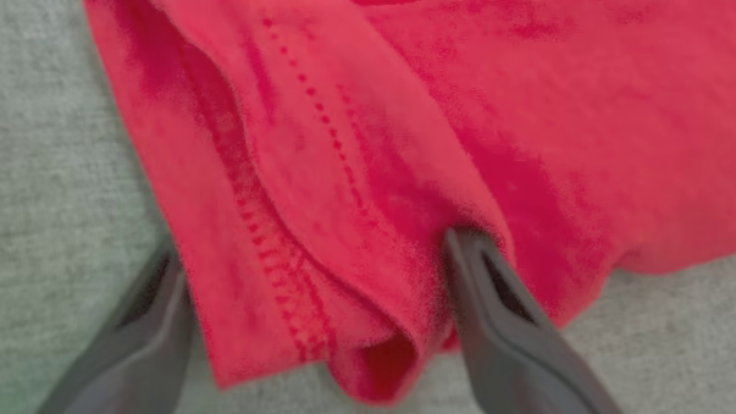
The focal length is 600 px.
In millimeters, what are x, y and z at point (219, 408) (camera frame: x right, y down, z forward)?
(-23, 31, 94)

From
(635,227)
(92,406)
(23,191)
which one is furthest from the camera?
(635,227)

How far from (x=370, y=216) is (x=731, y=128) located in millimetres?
93

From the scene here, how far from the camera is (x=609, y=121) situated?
0.127m

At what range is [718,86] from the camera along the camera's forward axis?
0.464 feet

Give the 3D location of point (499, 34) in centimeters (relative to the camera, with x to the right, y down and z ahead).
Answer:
(2.7, -3.5, 12.3)

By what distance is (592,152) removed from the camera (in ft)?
0.402

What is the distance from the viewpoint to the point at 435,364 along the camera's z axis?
0.360 feet

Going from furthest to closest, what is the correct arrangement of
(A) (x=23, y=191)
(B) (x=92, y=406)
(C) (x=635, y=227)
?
1. (C) (x=635, y=227)
2. (A) (x=23, y=191)
3. (B) (x=92, y=406)

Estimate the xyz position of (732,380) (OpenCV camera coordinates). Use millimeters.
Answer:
(80, 38, 141)

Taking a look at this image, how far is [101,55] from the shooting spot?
93 mm

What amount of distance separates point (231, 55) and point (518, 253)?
6.3cm

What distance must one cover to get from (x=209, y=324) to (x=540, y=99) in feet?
0.254

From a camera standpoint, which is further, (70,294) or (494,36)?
(494,36)

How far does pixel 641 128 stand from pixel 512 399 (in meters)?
0.077

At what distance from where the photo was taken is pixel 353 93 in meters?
0.098

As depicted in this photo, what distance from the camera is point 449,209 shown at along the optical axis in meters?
0.100

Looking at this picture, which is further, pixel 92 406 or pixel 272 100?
pixel 272 100

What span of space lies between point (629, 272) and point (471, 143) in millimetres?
47

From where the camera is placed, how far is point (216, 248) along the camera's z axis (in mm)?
92

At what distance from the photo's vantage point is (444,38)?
11.8 centimetres

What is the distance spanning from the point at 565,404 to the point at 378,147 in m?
0.046

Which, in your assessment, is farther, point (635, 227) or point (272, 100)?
point (635, 227)
